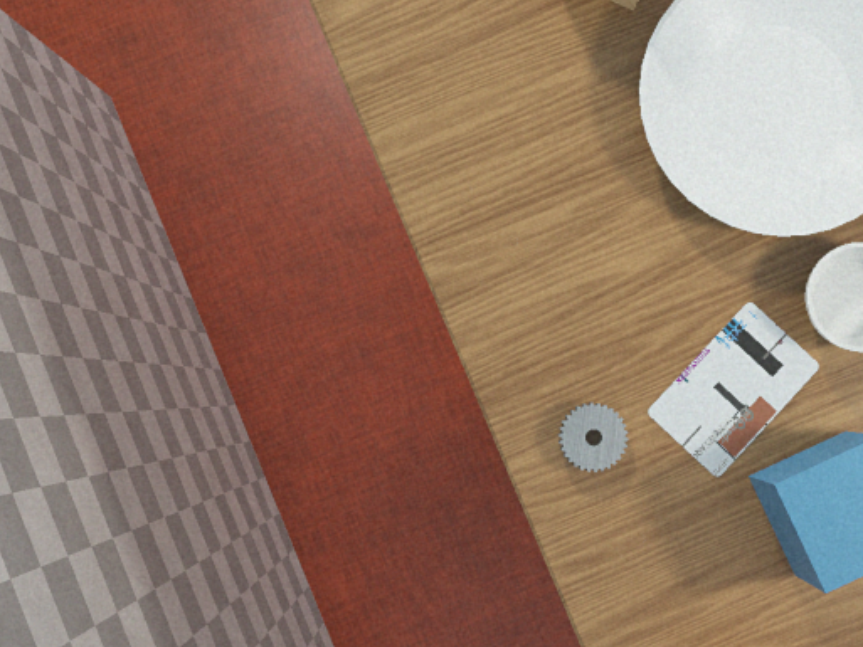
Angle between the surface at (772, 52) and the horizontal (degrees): 0°
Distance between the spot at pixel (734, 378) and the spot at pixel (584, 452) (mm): 95 mm
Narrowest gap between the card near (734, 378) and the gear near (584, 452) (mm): 15 mm
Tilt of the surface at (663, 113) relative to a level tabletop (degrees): 34°
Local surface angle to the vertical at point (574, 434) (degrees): 90°
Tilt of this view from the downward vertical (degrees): 4°
